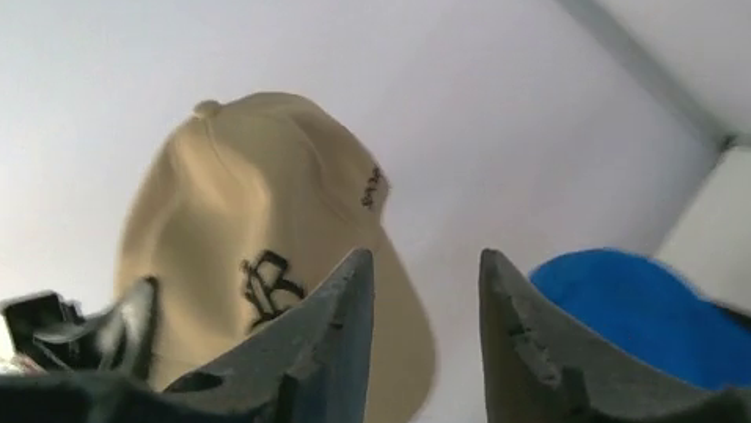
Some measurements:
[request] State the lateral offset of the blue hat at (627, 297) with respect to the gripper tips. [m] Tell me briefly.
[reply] It's 0.152 m right.
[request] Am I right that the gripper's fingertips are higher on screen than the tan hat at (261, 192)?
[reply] No.
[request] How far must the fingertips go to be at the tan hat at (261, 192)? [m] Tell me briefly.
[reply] About 0.215 m straight-line.
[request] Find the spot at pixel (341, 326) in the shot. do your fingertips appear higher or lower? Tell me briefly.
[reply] In the shot, the fingertips appear higher than the spot at pixel (341, 326).
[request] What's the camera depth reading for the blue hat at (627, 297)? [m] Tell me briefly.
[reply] It's 0.468 m away.
